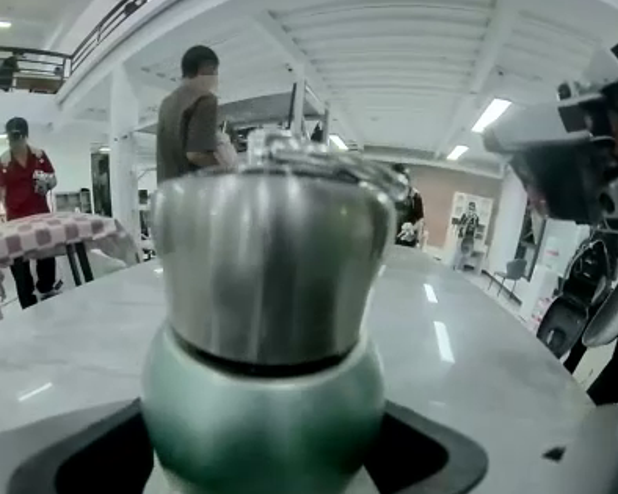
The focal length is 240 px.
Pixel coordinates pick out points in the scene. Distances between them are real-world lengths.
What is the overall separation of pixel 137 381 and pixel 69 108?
496.7cm

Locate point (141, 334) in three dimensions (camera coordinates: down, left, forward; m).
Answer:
(0.082, 0.159, 0.180)

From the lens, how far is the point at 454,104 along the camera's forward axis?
319.9 centimetres

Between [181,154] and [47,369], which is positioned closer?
[47,369]

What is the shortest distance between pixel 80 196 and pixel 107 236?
534.3 cm

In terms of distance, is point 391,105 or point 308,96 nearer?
point 308,96

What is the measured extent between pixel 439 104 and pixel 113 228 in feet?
14.286

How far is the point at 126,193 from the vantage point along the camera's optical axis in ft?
7.009

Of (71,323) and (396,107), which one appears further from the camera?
(396,107)

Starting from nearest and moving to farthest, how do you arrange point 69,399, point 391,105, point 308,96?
point 69,399 → point 308,96 → point 391,105

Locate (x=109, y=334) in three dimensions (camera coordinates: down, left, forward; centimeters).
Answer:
(8.1, 19.3, 16.8)

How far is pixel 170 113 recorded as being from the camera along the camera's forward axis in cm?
86.3

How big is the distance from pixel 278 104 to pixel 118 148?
178.3 centimetres

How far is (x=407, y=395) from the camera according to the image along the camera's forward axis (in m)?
0.157

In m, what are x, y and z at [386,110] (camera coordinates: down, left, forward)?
(-2.413, -1.416, 4.026)

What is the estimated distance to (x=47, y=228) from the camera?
69.0 cm

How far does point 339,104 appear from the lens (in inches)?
156.77

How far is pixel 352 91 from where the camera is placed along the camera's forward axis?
11.377 feet

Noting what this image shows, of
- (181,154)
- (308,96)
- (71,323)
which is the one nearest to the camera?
(71,323)

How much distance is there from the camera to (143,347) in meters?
0.163

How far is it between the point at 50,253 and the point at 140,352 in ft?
3.960

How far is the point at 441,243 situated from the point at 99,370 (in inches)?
291.65

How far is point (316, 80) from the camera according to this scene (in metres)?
2.995
